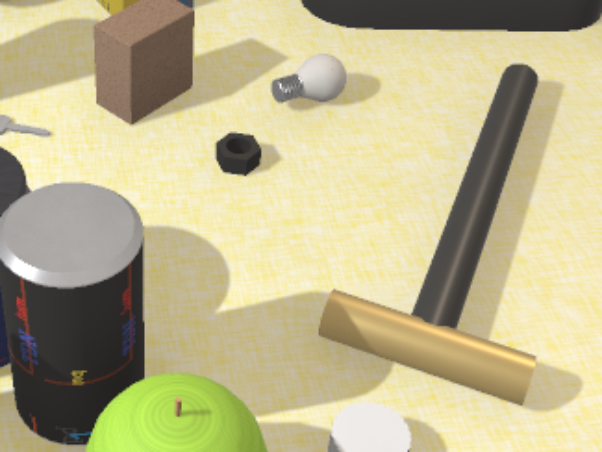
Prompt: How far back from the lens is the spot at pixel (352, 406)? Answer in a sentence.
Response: Relative to the camera, the spot at pixel (352, 406) sits at a depth of 0.548 metres.

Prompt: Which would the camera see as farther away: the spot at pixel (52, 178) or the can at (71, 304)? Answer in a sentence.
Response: Of the pair the spot at pixel (52, 178) and the can at (71, 304), the one farther out is the spot at pixel (52, 178).

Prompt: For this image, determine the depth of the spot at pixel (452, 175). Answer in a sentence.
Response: Seen from the camera, the spot at pixel (452, 175) lies at a depth of 0.713 metres.

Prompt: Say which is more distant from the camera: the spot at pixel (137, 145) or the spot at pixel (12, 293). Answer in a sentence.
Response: When the spot at pixel (137, 145) and the spot at pixel (12, 293) are compared by camera distance, the farther is the spot at pixel (137, 145).

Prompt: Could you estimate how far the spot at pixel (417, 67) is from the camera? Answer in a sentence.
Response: The range from the camera to the spot at pixel (417, 67) is 0.798 metres.

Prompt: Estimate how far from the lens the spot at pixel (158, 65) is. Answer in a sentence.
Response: The spot at pixel (158, 65) lies at roughly 0.710 metres from the camera.

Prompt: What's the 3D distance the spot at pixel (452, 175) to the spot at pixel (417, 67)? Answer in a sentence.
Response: A string stretched from the spot at pixel (452, 175) to the spot at pixel (417, 67) would measure 0.120 metres.

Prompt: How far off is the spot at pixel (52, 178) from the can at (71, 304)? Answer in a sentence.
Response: The distance separating the can at (71, 304) and the spot at pixel (52, 178) is roughly 0.230 metres.

